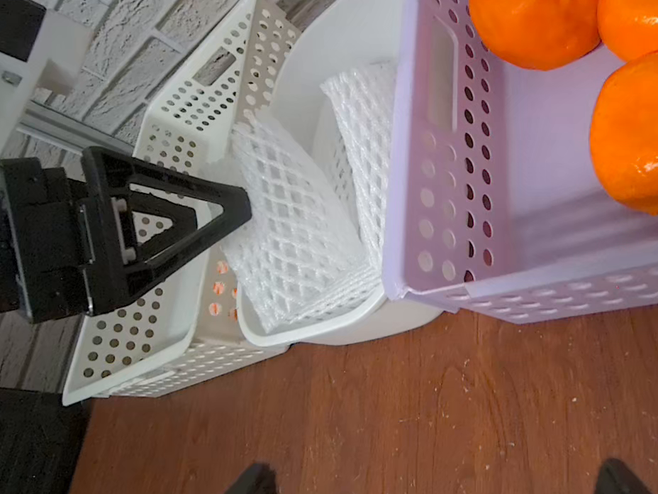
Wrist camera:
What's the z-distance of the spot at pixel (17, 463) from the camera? 65.0 cm
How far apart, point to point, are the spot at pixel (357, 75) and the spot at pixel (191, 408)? 32.7 cm
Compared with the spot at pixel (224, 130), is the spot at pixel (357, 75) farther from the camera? no
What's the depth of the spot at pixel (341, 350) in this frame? 34.0 cm
